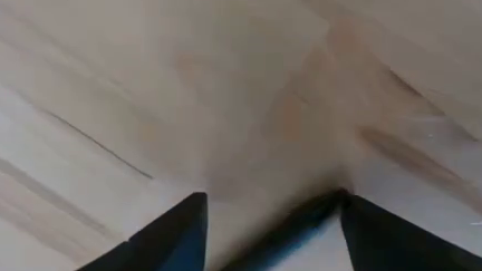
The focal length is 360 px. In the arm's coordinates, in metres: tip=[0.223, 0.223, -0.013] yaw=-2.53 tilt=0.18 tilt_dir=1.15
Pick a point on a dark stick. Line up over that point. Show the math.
Dark stick: pixel (264, 263)
Spot straight below the gripper: (281, 200)
Gap right in the picture ≈ -0.004 m
Gap up in the picture ≈ -0.024 m
Picture right, in the arm's axes = (cos(yaw), sin(yaw)) = (cos(-2.53), sin(-2.53)) = (-0.819, -0.574)
Picture up, in the arm's axes = (-sin(yaw), cos(yaw)) = (0.574, -0.819)
Move = gap right × picture right + gap up × picture up = -0.004 × (-0.819, -0.574) + (-0.024) × (0.574, -0.819) = (-0.011, 0.022) m
Target = tip + move = (0.223, 0.223) + (-0.011, 0.022) = (0.212, 0.245) m
Distance to move = √((-0.011)² + 0.022²) = 0.025 m
Already lined up (within 0.02 m)? 0.025 ≥ 0.02, so no
